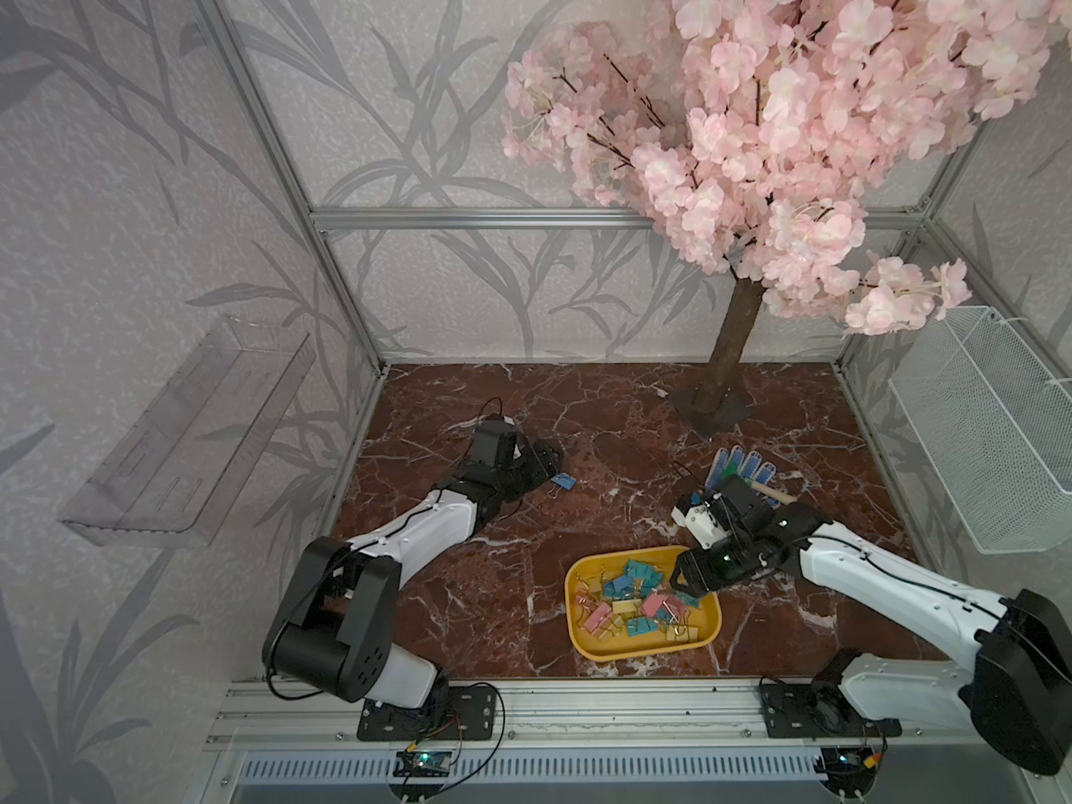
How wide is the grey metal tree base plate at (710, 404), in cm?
11.5
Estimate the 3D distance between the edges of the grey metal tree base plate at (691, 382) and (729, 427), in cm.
13.4
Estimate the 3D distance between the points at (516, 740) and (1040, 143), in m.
1.192
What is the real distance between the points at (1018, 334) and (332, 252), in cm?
122.4
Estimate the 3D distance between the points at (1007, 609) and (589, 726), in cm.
56.8
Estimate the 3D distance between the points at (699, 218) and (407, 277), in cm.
75.8
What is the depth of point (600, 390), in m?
1.175
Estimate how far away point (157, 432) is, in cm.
64.7
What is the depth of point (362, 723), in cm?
73.8
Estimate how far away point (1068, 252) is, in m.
0.701
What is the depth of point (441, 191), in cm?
94.3
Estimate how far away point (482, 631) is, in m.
0.832
